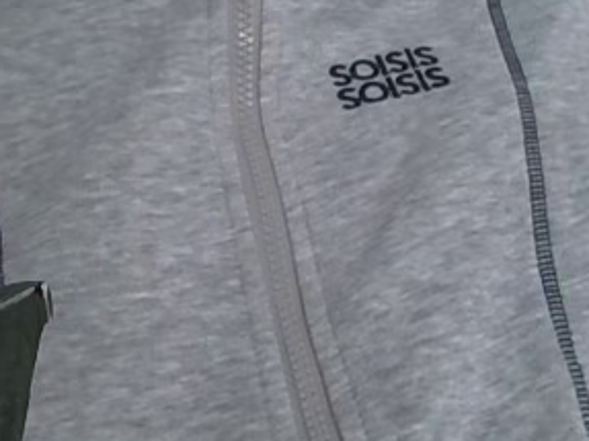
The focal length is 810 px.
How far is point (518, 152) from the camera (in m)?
0.276
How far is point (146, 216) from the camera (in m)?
0.251
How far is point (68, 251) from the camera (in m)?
0.241
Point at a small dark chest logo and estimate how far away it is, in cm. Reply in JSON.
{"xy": [390, 74], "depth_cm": 29.6}
